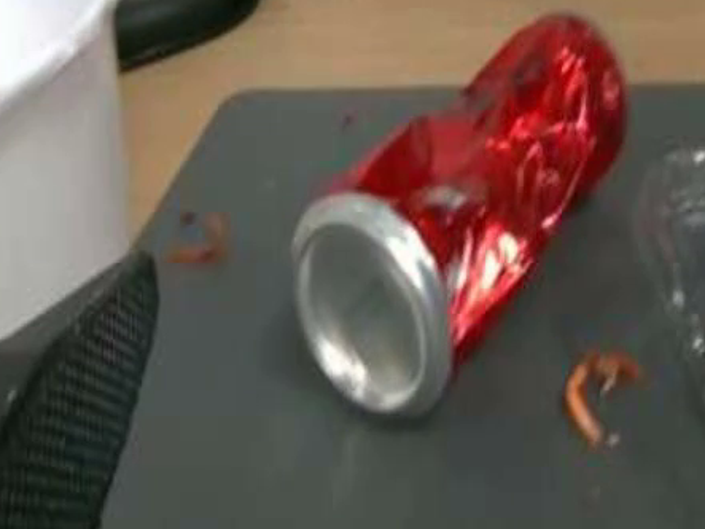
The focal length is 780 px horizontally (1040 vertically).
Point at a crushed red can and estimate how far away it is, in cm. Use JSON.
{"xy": [417, 247], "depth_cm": 24.6}
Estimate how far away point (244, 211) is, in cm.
36.7
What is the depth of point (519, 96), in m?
0.315
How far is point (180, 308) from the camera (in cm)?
31.8
